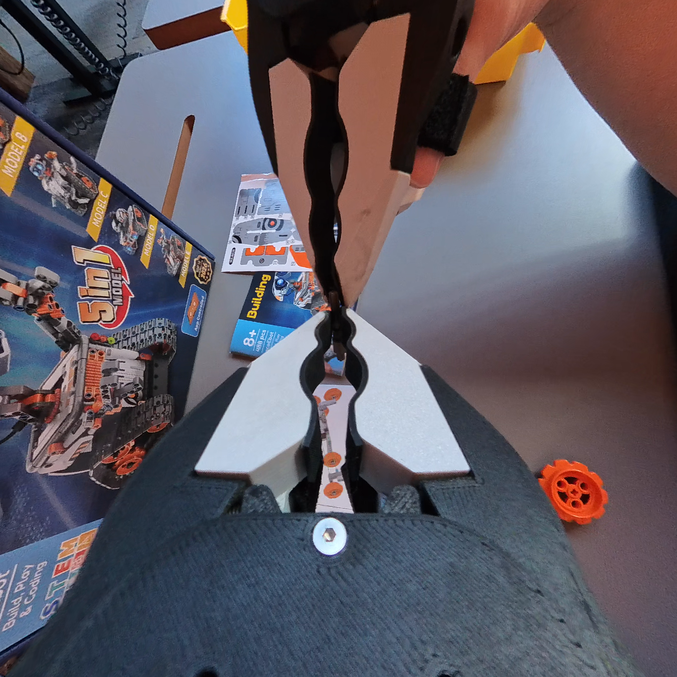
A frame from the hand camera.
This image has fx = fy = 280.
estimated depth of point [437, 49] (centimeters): 8.3
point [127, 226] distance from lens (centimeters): 22.9
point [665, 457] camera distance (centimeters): 19.7
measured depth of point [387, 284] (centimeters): 27.8
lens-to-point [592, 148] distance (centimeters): 25.8
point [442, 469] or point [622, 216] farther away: point [622, 216]
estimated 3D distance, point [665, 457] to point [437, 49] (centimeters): 28.3
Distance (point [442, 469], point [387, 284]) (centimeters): 23.0
